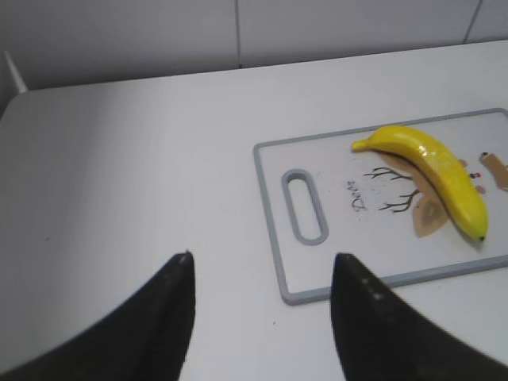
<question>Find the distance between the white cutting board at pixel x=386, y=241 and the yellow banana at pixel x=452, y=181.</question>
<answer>Just about 102 millimetres.</answer>
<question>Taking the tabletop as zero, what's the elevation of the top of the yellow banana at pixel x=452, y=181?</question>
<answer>Its top is 37 millimetres up.</answer>
